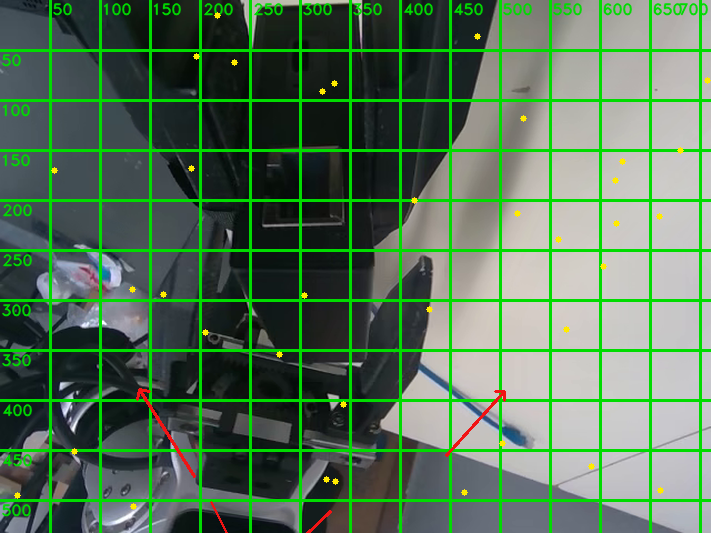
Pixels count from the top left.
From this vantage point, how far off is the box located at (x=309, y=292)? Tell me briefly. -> Roughly 2.8in from the viewpoint.
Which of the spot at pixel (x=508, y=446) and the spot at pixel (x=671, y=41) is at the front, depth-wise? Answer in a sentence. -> The spot at pixel (x=671, y=41) is in front.
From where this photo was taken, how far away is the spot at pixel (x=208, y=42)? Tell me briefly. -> 2.4in.
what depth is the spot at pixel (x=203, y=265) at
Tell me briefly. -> Somewhere near 4.8in.
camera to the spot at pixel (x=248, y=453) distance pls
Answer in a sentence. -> The camera is 5.4in from the spot at pixel (x=248, y=453).
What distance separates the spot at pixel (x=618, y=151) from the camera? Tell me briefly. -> 7.2in.
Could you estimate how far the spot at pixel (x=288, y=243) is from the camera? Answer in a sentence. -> The depth is 2.6in.
